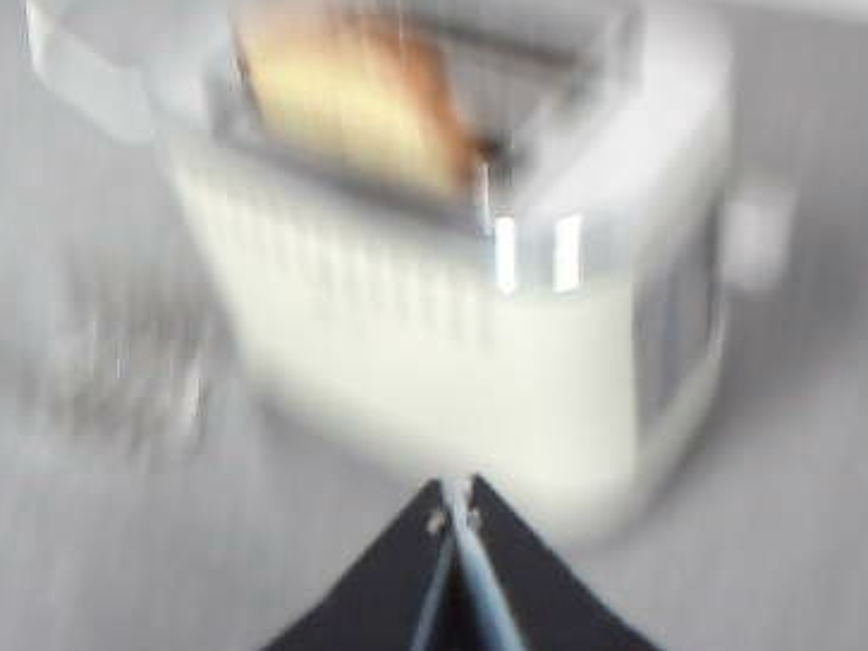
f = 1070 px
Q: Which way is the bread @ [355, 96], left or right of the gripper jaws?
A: I'm going with left.
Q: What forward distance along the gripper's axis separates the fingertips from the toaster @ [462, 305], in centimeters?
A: The toaster @ [462, 305] is 28.5 centimeters ahead.
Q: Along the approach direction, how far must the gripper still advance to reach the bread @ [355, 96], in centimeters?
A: About 33.7 centimeters.
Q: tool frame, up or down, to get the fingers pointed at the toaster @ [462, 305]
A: You'd move down.
